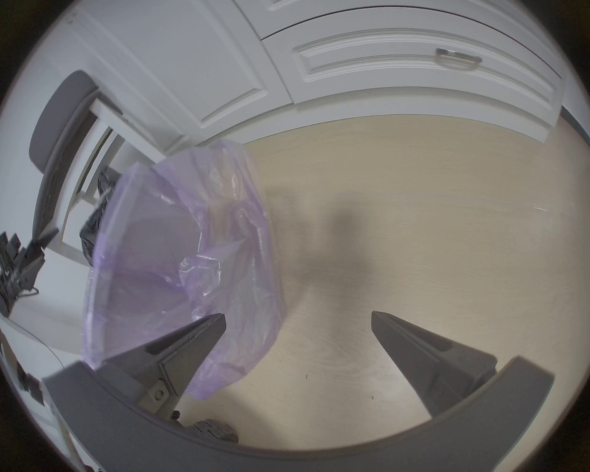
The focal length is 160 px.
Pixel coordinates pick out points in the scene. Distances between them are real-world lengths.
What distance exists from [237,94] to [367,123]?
0.357 m

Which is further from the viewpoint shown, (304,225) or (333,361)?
(304,225)

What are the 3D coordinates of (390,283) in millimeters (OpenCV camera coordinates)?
(134, 66, 199)

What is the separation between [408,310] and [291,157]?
402 millimetres

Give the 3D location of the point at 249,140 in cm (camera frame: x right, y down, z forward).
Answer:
(-16.4, -34.3, 51.0)

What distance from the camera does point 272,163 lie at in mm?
413

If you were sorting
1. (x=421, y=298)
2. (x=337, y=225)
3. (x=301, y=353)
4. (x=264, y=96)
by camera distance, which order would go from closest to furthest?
1. (x=421, y=298)
2. (x=301, y=353)
3. (x=337, y=225)
4. (x=264, y=96)

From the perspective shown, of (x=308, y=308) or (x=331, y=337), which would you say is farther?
(x=308, y=308)

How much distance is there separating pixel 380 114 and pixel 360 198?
27.2 cm

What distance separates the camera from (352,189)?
0.918ft

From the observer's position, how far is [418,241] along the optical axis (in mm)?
200

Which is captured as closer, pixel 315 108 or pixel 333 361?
pixel 333 361

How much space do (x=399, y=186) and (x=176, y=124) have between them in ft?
2.453

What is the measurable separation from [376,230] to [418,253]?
0.240 feet

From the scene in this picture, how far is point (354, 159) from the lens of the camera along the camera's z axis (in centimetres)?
30.5

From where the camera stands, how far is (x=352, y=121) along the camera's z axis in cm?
35.2

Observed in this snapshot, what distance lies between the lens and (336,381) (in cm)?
17.3

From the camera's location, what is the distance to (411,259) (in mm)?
197

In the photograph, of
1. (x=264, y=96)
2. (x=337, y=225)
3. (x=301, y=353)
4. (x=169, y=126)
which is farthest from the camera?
(x=169, y=126)

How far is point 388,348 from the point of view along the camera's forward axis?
6.9 centimetres

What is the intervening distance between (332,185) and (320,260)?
15.1 cm

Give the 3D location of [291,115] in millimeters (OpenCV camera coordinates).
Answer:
(-9, -345, 390)

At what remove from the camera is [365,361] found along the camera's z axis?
17.1 centimetres
